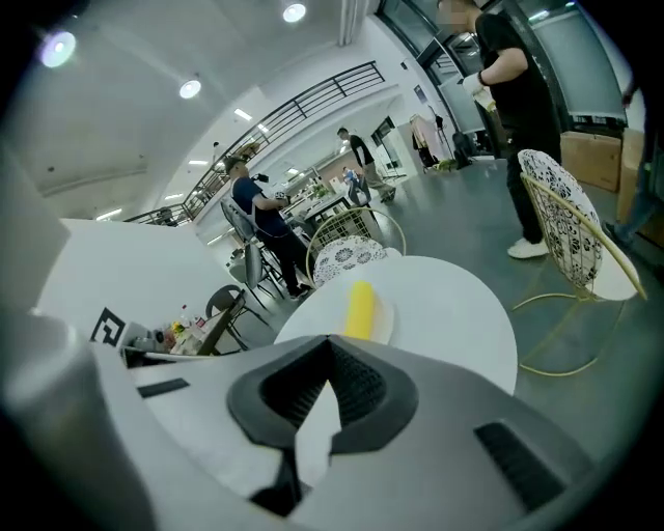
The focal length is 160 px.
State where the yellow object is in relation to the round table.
The yellow object is on top of the round white table.

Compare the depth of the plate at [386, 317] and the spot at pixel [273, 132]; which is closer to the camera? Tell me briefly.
Going with the plate at [386, 317].

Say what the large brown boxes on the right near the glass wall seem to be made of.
Cardboard

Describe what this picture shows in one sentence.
A gripper reaches toward a round white table in a large indoor workspace, where several people are standing among chairs, tables and boxes.

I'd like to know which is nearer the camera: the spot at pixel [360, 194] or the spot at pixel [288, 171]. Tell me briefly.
It looks like the spot at pixel [360, 194] is nearer.

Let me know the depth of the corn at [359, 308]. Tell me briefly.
The depth is 0.29 m.

